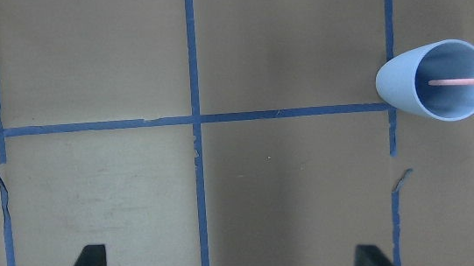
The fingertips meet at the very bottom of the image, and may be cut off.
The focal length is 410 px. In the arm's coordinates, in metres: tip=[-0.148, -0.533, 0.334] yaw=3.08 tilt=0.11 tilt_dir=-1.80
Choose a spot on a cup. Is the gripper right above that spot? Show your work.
Cup: at (428, 77)
Spot straight below the gripper: (203, 154)
Error right in the image ~ 0.265 m
Error up in the image ~ 0.087 m
Image right, in the arm's axes = (cos(yaw), sin(yaw)) = (cos(3.08), sin(3.08)) = (-0.998, 0.062)
Image up, in the arm's axes = (-sin(yaw), cos(yaw)) = (-0.062, -0.998)
Move = error right * image right + error up * image up = 0.265 * (-0.998, 0.062) + 0.087 * (-0.062, -0.998) = (-0.270, -0.070) m
New position = tip + move = (-0.148, -0.533) + (-0.270, -0.070) = (-0.418, -0.603) m
Distance to move = sqrt((-0.270)**2 + (-0.070)**2) = 0.279 m
Lined up (within 0.02 m)? 0.279 >= 0.02, so no
